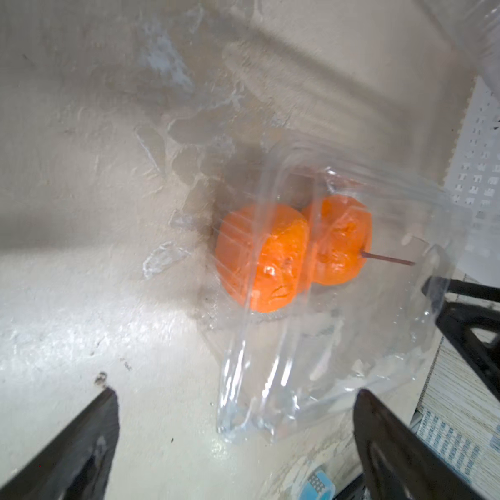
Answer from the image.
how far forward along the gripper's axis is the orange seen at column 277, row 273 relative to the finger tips About 2.3 in along the axis.
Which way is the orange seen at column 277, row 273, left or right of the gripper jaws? Easy: right.
